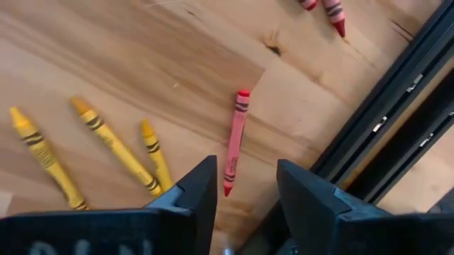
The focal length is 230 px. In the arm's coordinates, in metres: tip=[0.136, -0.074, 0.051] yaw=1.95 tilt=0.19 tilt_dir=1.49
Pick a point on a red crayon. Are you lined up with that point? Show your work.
Red crayon: pixel (235, 140)
Where the gripper would land: (232, 116)
Offset right in the image ≈ 0.003 m
Offset up in the image ≈ -0.019 m
Image right, in the arm's axes = (cos(yaw), sin(yaw)) = (cos(1.95), sin(1.95)) = (-0.370, 0.929)
Image up, in the arm's axes = (-sin(yaw), cos(yaw)) = (-0.929, -0.370)
Move = offset right · image right + offset up · image up = 0.003 · (-0.370, 0.929) + (-0.019) · (-0.929, -0.370) = (0.017, 0.010) m
Target = tip + move = (0.136, -0.074) + (0.017, 0.010) = (0.153, -0.064) m
Distance to move = √(0.017² + 0.010²) = 0.01972 m
Lined up (within 0.02 m)? 0.01972 < 0.02, so yes
